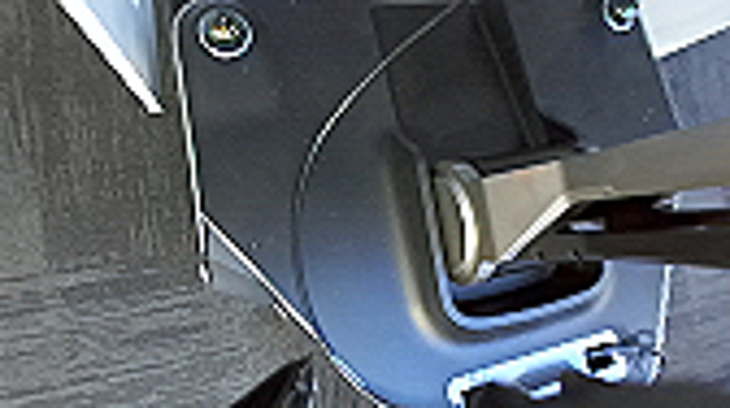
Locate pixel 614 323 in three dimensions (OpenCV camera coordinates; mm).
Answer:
(305, 130, 463)

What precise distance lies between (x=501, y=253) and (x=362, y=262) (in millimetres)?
143

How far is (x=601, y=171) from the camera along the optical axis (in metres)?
0.240

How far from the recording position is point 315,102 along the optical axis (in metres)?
0.430

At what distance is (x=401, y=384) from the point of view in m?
0.393

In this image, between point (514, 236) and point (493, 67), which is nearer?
point (514, 236)

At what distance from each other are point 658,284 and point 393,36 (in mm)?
467

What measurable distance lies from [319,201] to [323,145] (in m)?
0.063

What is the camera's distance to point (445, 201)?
15.09 inches

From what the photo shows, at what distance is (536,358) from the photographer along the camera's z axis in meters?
0.429

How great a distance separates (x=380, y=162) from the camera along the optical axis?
17.08 inches

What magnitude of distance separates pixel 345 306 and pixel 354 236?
0.072 m

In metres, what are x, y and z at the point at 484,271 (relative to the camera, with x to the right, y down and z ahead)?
(0.116, 0.053, 0.363)

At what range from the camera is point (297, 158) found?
0.413m

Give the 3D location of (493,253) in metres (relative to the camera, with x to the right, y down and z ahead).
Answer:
(0.114, 0.034, 0.333)

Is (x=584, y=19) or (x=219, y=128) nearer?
(x=219, y=128)

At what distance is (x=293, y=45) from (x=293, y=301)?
28.2 centimetres

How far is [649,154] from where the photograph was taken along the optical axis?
0.694ft

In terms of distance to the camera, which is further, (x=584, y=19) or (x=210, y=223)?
(x=584, y=19)

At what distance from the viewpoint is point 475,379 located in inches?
16.09

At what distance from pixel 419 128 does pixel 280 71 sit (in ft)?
0.582
